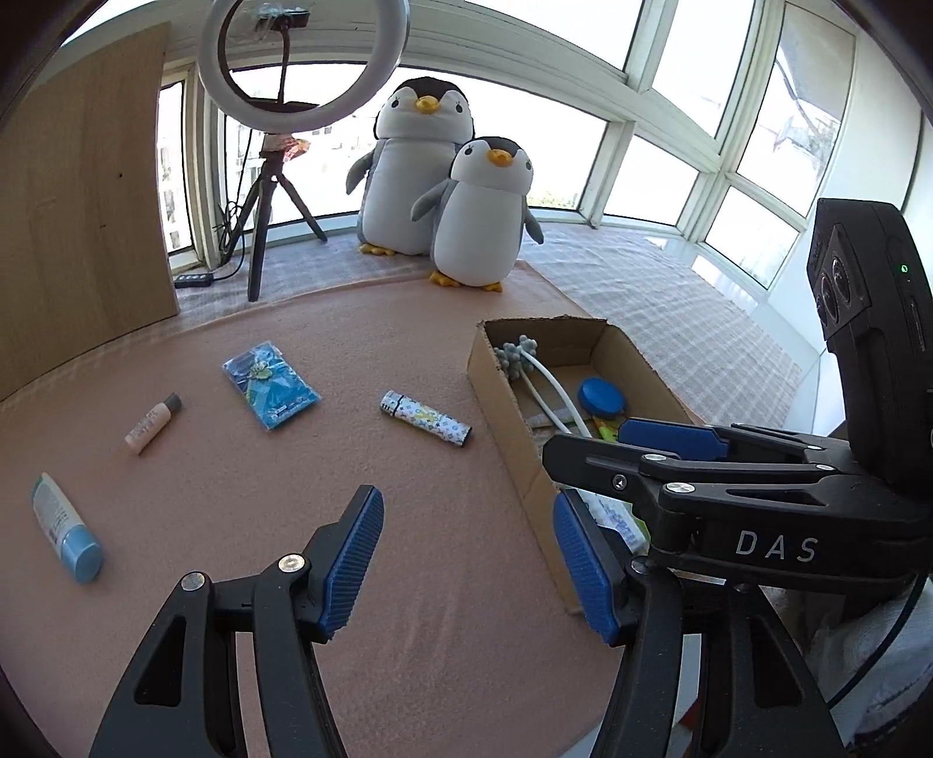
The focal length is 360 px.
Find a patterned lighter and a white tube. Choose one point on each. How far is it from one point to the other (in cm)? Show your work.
Patterned lighter: at (400, 406), depth: about 31.0 cm
White tube: at (578, 419), depth: about 28.8 cm
Gap across the image: about 15.1 cm
Depth gap = 31.0 - 28.8 = 2.2 cm
Straight-line distance = sqrt(gap across the image^2 + depth gap^2) = sqrt(15.1^2 + 2.2^2) = 15.3 cm
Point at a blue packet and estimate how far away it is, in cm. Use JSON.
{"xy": [270, 385], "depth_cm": 30.0}
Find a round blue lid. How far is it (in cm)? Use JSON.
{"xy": [597, 396], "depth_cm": 35.2}
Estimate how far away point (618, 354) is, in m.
0.37
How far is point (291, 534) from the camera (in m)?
0.22
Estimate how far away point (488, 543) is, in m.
0.25
